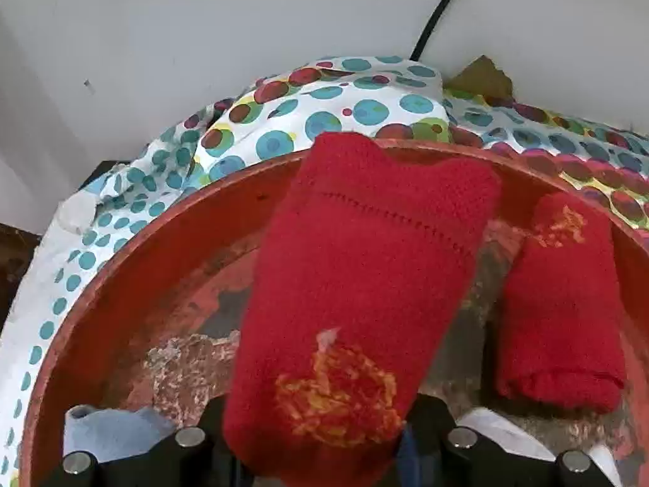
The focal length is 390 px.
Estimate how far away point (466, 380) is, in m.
0.165
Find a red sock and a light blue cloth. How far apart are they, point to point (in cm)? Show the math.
Red sock: at (364, 272), depth ≈ 8.2 cm
Light blue cloth: at (108, 434), depth ≈ 11.6 cm
Gap across the image ≈ 10.7 cm
Depth gap = 11.6 - 8.2 = 3.4 cm
Straight-line distance = √(gap across the image² + depth gap²) = √(10.7² + 3.4²) = 11.2 cm
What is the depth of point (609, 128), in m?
0.276
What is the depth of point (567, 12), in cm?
22.3
